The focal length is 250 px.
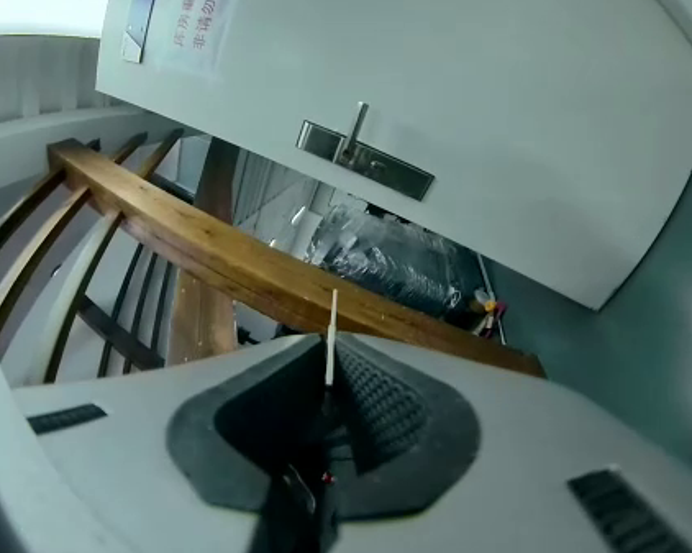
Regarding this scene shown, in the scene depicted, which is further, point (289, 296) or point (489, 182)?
point (289, 296)

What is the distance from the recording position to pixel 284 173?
3.822 meters

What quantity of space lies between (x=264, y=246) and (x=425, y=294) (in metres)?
0.857

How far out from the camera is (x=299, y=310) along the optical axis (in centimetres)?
74.8

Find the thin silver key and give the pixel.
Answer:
[330,333]

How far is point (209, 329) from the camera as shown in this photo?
0.680m

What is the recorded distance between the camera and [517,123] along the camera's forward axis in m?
0.426

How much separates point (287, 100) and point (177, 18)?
432 millimetres

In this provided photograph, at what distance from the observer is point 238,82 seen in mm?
457

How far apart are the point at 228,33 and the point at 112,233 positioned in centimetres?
72.8

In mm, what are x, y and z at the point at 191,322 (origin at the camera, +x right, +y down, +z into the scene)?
(-448, 153, 665)

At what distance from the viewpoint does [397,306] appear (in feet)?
2.775

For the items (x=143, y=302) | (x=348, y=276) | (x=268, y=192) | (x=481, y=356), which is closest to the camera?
(x=481, y=356)

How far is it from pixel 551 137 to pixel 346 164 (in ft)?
1.636

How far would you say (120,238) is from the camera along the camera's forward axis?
2028 millimetres

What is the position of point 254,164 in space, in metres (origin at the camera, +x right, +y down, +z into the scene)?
(-1.388, -1.656, 3.331)

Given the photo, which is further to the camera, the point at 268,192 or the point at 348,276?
the point at 268,192

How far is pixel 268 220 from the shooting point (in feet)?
13.594
